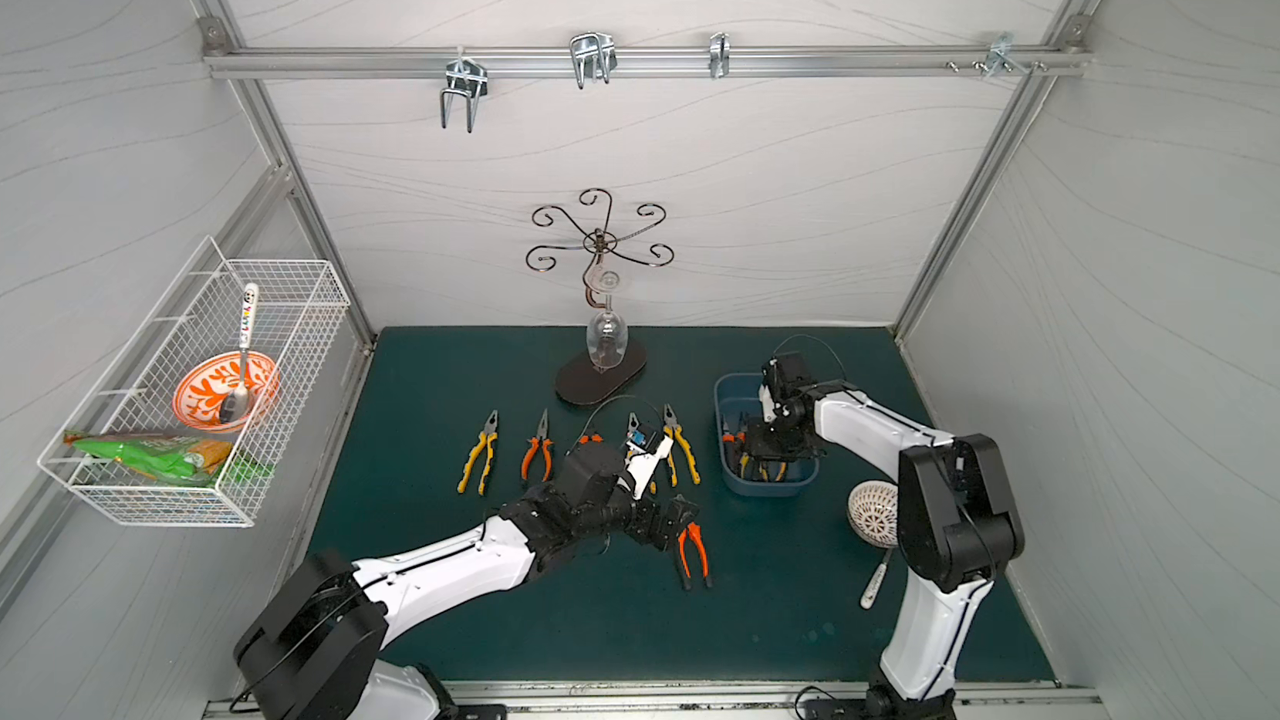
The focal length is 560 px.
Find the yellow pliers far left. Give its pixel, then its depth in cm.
(488, 438), 104.3 cm
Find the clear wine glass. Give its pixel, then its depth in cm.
(606, 339), 97.7 cm
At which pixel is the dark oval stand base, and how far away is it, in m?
(581, 384), 1.120 m
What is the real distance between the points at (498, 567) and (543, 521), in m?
0.09
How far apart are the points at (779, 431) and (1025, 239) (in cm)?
52.7
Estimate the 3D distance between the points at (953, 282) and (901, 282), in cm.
9.8
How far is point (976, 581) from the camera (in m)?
0.56
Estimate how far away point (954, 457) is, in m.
0.57
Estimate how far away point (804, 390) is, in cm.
73.9
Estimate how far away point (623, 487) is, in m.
0.75
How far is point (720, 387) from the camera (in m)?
1.06
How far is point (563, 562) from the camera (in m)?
0.64
